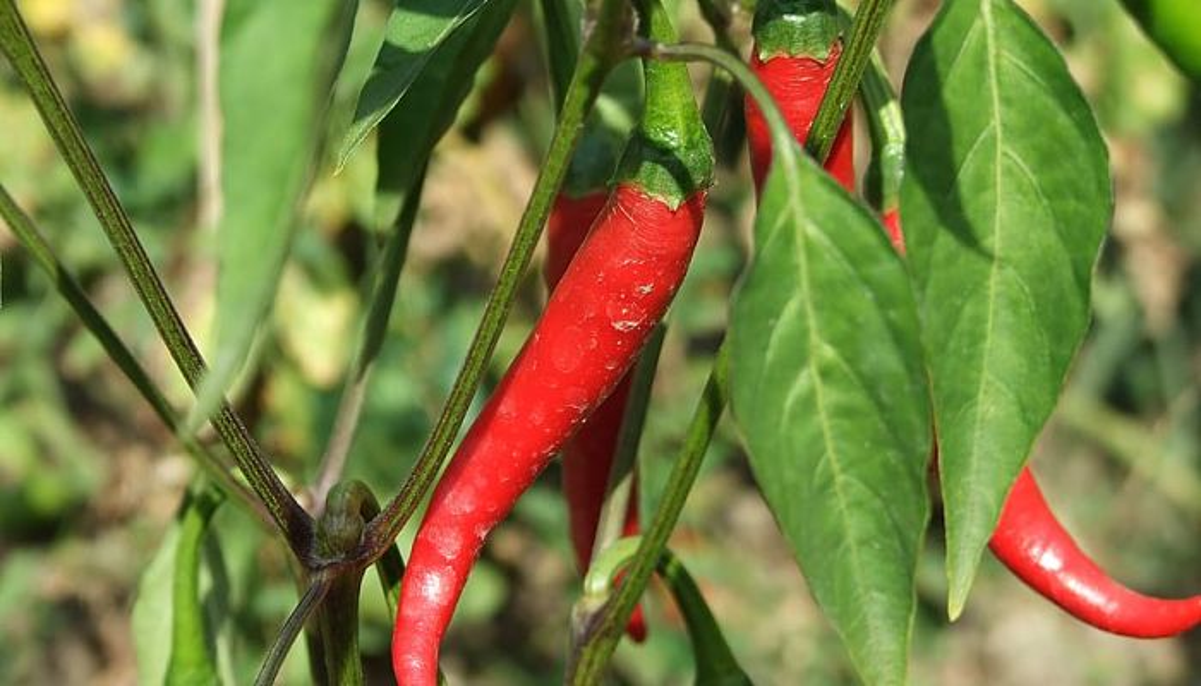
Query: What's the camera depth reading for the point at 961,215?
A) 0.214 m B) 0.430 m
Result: B)
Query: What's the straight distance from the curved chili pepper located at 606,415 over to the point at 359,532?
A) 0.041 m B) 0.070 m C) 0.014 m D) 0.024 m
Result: B)
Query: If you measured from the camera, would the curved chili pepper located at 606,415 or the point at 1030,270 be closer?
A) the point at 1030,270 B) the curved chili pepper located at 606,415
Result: A)
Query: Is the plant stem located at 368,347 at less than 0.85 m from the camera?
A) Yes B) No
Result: A)
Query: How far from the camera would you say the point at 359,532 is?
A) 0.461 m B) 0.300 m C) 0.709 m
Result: A)
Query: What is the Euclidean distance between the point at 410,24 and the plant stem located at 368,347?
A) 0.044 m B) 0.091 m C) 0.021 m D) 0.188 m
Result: B)
